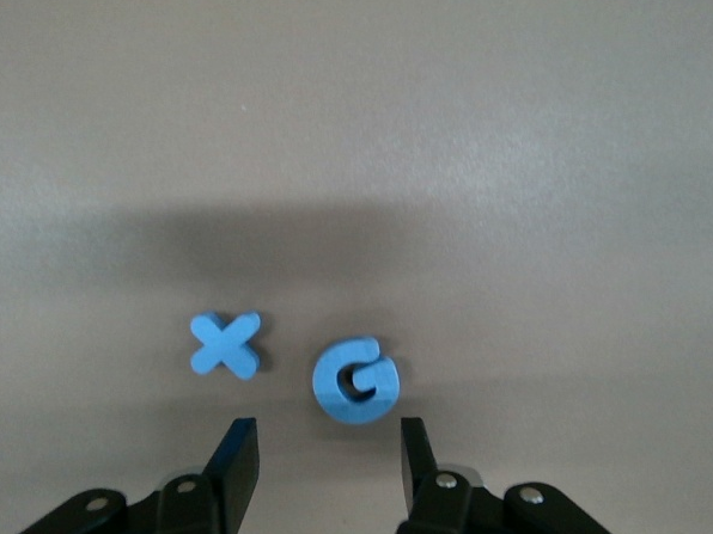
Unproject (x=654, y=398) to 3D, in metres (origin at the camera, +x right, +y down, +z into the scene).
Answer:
(0.113, 0.050, 0.172)

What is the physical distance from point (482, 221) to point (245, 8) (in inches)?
4.47

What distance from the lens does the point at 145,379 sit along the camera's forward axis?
18.2cm

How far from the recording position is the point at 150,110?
0.170 meters

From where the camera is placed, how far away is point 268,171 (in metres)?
0.170

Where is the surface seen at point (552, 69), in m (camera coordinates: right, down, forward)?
(0.068, -0.069, 0.161)

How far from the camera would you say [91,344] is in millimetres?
181

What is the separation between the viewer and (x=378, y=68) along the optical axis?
0.164 metres

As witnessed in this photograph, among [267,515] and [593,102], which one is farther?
[267,515]

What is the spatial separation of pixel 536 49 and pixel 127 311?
0.179 m

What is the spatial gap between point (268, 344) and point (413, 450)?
72mm

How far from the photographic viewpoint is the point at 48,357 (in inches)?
7.19

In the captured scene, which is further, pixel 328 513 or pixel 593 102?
pixel 328 513

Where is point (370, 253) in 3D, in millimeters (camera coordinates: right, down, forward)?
(5, -5, 172)

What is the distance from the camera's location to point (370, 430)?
179 mm

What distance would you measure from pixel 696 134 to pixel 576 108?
43mm

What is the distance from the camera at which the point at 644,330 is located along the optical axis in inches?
6.67

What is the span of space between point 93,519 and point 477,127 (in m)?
0.159

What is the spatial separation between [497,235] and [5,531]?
234 millimetres

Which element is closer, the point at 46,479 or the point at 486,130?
the point at 486,130

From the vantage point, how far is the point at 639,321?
0.169m
